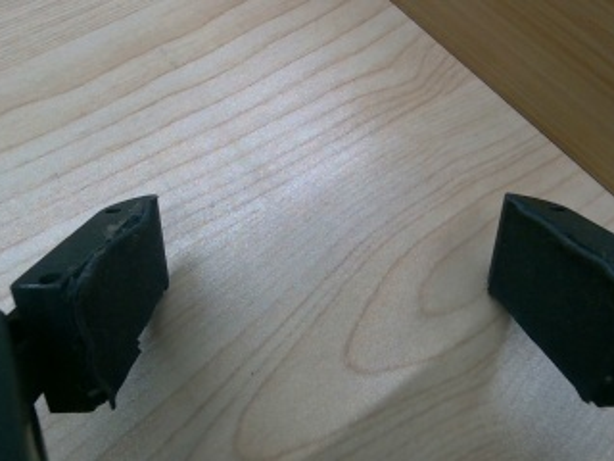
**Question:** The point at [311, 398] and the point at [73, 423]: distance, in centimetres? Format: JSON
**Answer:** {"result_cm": 5.0}

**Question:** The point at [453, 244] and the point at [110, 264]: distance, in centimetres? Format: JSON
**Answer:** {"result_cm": 7.8}

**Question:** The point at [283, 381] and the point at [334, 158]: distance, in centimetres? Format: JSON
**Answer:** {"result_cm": 5.9}

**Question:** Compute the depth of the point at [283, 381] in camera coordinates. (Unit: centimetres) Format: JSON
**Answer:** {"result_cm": 9.1}

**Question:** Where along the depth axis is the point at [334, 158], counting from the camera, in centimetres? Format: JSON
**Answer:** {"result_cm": 11.4}

